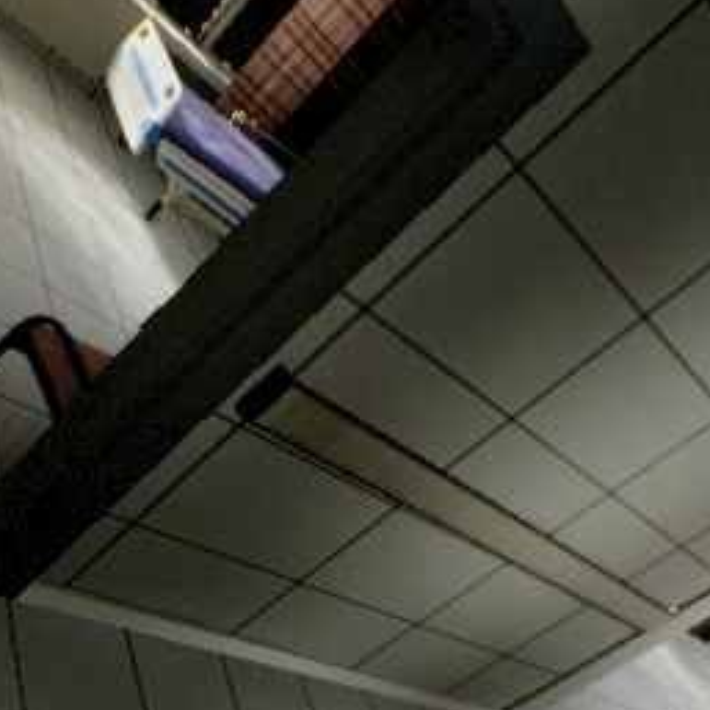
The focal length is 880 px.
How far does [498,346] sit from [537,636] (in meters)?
2.18

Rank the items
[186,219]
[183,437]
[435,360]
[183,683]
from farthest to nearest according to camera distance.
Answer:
[186,219], [183,683], [435,360], [183,437]

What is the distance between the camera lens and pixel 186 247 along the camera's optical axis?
643cm

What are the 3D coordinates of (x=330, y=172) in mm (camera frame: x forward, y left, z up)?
(2220, 74, 400)

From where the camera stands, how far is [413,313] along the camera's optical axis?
252 centimetres

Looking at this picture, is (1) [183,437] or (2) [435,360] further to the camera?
(2) [435,360]

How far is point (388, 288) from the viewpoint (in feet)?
7.96

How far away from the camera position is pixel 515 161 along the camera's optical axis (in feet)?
7.59

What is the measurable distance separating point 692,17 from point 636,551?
8.01 ft

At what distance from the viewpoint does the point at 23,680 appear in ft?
8.08

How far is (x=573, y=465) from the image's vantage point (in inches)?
131

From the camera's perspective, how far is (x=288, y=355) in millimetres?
2451

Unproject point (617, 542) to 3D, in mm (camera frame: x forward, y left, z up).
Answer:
(3895, -1117, -837)

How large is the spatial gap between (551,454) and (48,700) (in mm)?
1916

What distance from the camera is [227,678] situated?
3.28 m

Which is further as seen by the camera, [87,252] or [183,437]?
[87,252]

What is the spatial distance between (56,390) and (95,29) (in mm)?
4629

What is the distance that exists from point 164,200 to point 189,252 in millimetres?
450

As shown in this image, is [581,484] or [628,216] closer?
[628,216]

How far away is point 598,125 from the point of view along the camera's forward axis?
2.34 meters

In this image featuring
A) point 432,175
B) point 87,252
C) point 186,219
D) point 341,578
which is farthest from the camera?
point 186,219

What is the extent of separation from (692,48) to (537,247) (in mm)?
531

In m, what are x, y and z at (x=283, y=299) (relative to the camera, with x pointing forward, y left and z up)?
(2.29, 0.19, 0.12)
